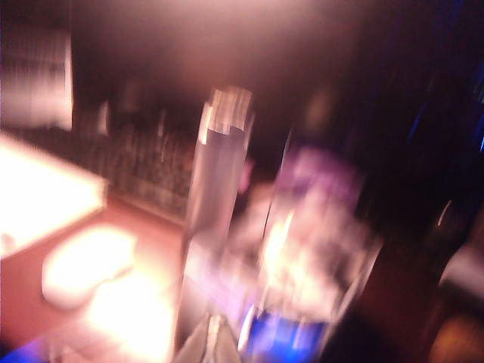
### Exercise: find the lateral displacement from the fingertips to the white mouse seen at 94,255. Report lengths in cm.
Roughly 18.7 cm to the left.

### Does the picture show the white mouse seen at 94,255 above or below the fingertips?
The white mouse seen at 94,255 appears above the fingertips in the picture.

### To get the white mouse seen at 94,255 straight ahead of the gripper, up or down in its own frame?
Go down.

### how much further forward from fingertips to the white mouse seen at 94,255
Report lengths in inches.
10.6 in or so.

